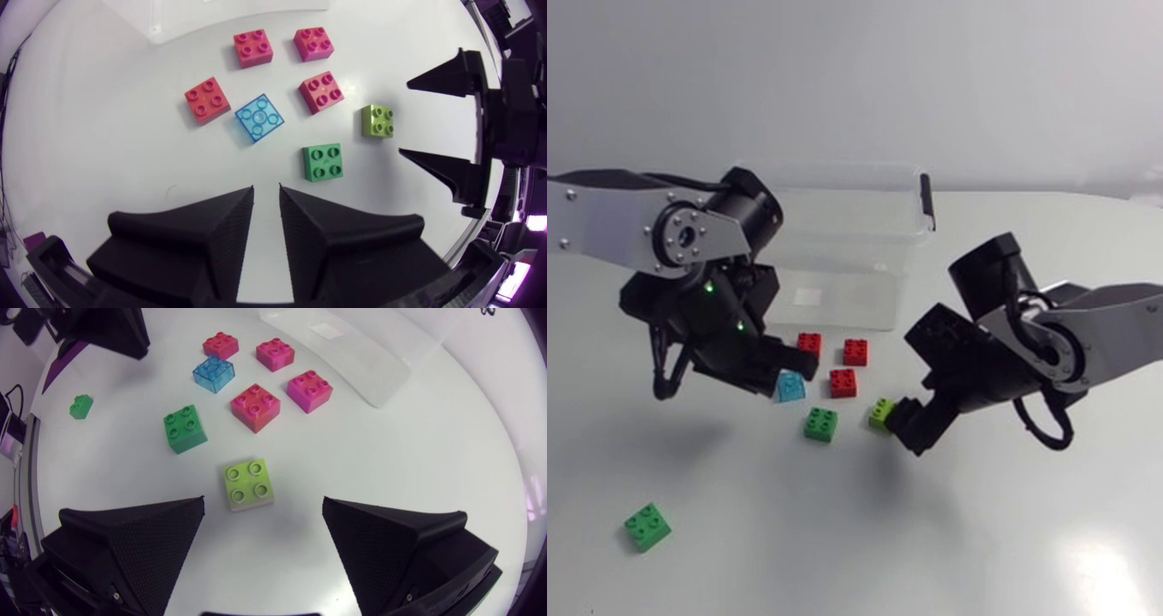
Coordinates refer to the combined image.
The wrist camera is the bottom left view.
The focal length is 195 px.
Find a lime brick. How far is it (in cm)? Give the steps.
Pixel: (248, 484)
Opposite edges: (242, 462), (253, 506)
Span in the image = sqrt((253 - 242)^2 + (506 - 462)^2) = 45 px
True span: about 3.3 cm
Distance = focal length * true span / span in the image = 195 * 3.3 / 45 = 14.3 cm
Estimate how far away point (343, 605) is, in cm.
11.2
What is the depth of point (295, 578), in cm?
12.4
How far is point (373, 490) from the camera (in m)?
0.151
